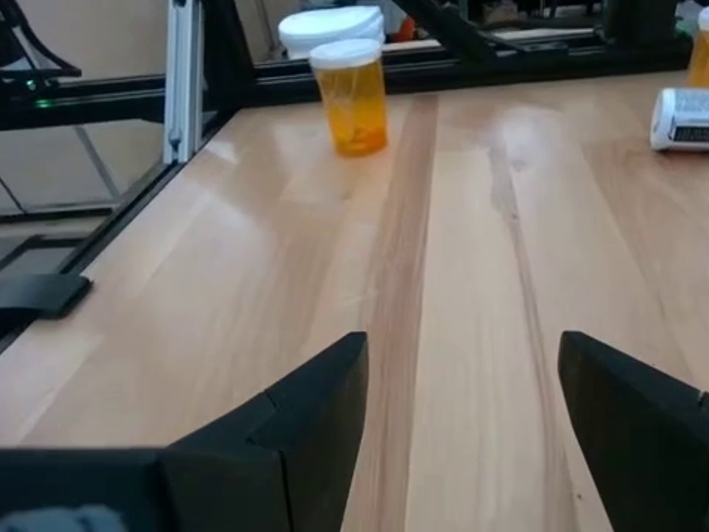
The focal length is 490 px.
If the white cap at (350, 54) tows the white bottle at (706, 121) behind it, which way is the pair heading in the image, left or right?
left

Suppose the white cap at (350, 54) was accidentally set down in the white bottle at (706, 121)'s spot. To return it, should it go right or left in this view?
left

